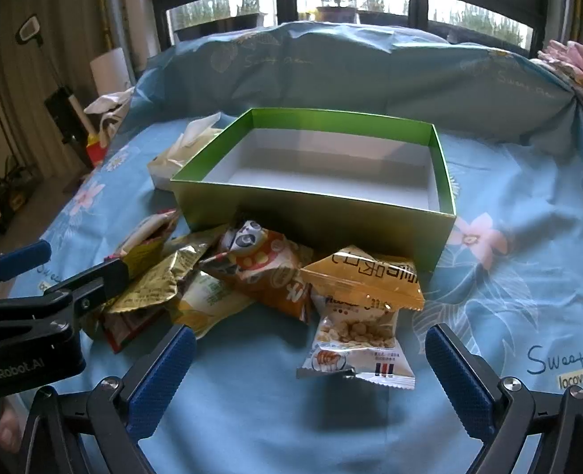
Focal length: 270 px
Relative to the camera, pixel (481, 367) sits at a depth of 0.066 m.
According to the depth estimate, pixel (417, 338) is 0.186 m from the camera.
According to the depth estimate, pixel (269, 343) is 0.200 m from the camera.
